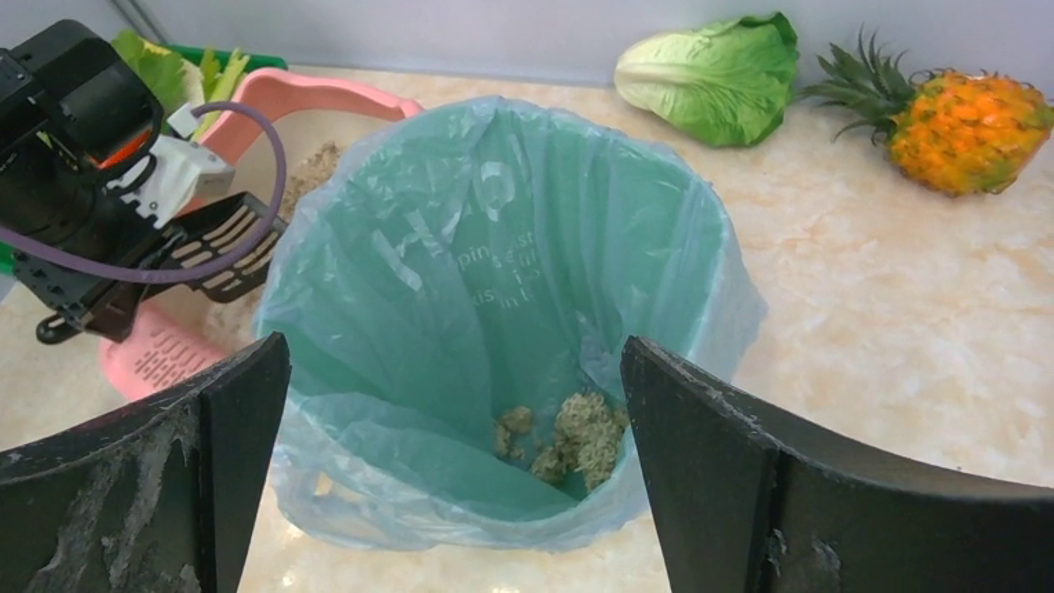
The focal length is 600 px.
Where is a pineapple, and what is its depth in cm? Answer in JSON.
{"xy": [962, 124], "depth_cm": 48.5}
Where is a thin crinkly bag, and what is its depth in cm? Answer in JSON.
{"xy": [507, 240], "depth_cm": 40.9}
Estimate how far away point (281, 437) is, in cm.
29.6
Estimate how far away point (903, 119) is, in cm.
52.2
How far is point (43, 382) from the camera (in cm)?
65.2
